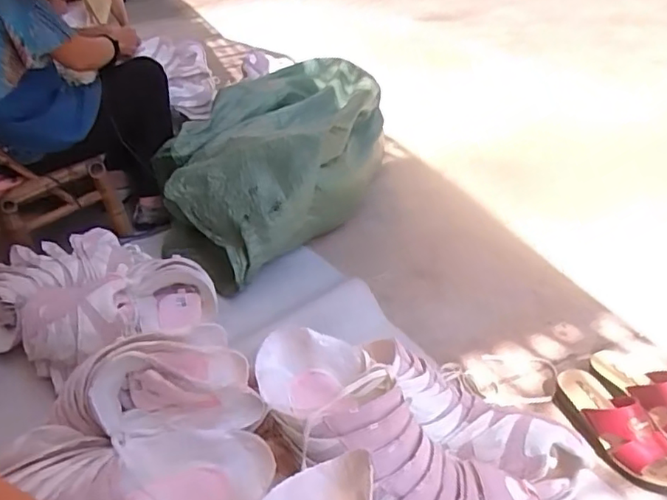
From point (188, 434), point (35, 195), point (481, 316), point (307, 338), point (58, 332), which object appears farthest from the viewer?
point (35, 195)

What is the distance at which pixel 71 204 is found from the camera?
55.48 inches

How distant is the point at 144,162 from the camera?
4.958 ft

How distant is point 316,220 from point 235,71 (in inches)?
58.81

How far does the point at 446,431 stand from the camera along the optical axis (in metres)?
0.811

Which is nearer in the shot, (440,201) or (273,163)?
(273,163)

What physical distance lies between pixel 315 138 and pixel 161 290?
1.484 feet

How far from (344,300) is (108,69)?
83.9 centimetres

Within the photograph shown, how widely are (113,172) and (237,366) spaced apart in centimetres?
105.8

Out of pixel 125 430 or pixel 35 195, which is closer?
pixel 125 430

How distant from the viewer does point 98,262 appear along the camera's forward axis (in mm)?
1224

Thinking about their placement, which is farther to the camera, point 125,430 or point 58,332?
point 58,332

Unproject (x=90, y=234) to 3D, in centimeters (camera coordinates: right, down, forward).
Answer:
(-56.0, -3.5, 128.6)

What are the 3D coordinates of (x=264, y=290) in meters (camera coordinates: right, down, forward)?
(-0.155, 0.091, 1.276)

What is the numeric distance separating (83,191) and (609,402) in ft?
4.026

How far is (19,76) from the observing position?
46.75 inches

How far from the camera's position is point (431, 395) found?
81.7 centimetres

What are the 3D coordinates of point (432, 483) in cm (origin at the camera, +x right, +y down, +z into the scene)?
(11.4, 27.4, 69.4)

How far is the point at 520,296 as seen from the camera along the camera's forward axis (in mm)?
1221

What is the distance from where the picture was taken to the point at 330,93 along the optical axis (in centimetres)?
144.6

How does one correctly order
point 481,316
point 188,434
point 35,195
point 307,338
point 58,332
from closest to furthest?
point 188,434, point 307,338, point 58,332, point 481,316, point 35,195

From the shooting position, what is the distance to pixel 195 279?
1145 mm

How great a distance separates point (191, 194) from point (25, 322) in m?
0.447
